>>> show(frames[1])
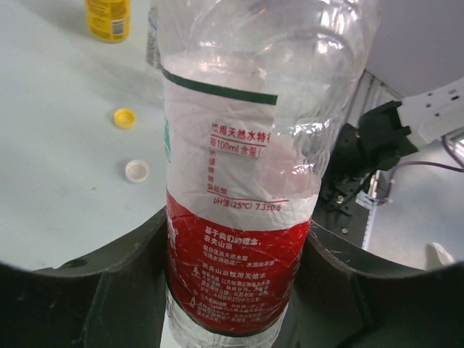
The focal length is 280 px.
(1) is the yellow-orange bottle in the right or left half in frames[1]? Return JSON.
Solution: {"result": "left"}
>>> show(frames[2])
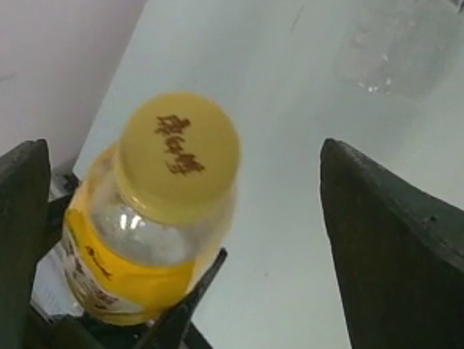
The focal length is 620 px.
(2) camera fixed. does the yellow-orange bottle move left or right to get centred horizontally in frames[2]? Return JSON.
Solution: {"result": "right"}
